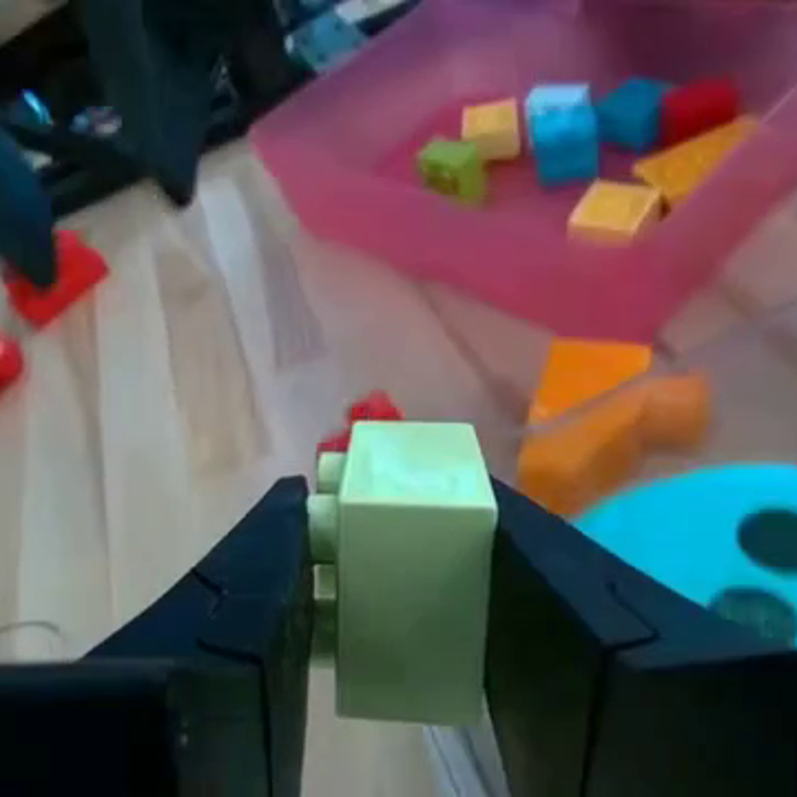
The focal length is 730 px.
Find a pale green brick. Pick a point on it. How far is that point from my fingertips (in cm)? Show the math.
Where the fingertips would meet: pixel (402, 518), depth ≈ 10.9 cm
Pale green brick: pixel (410, 563), depth ≈ 8.9 cm
Ahead = object depth - fingertip depth = 8.9 - 10.9 = -2.0 cm
Right of the fingertips ≈ -0.1 cm
Down from the fingertips ≈ 0.2 cm
Total distance = √(ahead² + right² + down²) = √((-2.0)² + (-0.1)² + 0.2²) = 2.0 cm
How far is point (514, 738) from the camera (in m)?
0.082
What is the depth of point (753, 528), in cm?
16.2
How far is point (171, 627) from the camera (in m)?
0.063
